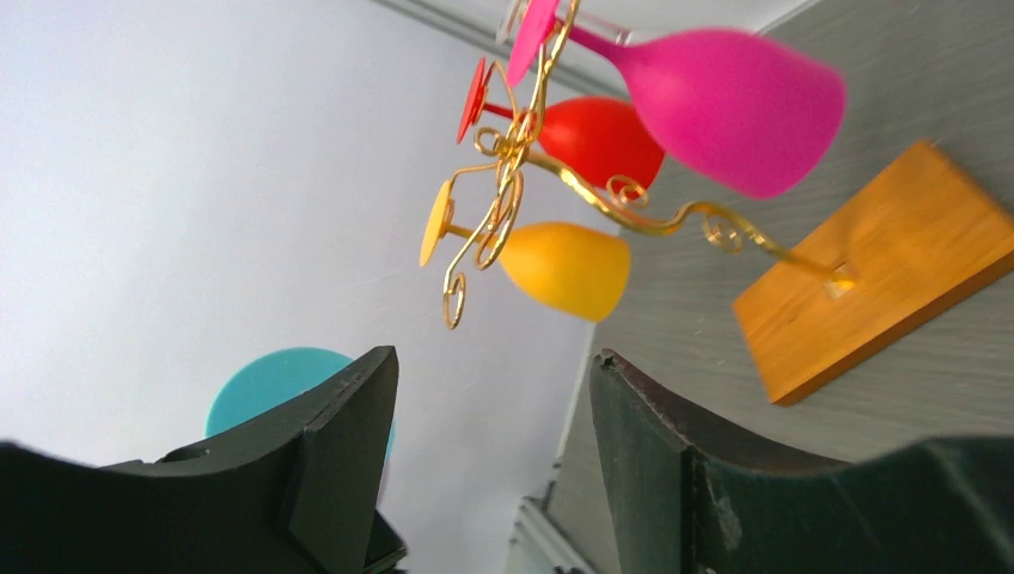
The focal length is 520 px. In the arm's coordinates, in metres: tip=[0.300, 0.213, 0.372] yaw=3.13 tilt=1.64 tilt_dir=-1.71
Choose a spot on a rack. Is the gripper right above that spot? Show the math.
Rack: pixel (514, 181)
Spot straight below the gripper: right of the picture
Error right in the picture ≈ -0.044 m
Error up in the picture ≈ 0.197 m
Picture right, in the arm's axes = (cos(yaw), sin(yaw)) = (cos(3.13), sin(3.13)) = (-1.000, 0.012)
Picture up, in the arm's axes = (-sin(yaw), cos(yaw)) = (-0.012, -1.000)
Move = error right × picture right + error up × picture up = -0.044 × (-1.000, 0.012) + 0.197 × (-0.012, -1.000) = (0.042, -0.198) m
Goal = tip + move = (0.300, 0.213) + (0.042, -0.198) = (0.342, 0.015) m
Length of the move = √(0.042² + (-0.198)²) = 0.202 m
Lined up (within 0.02 m)? 0.202 ≥ 0.02, so no
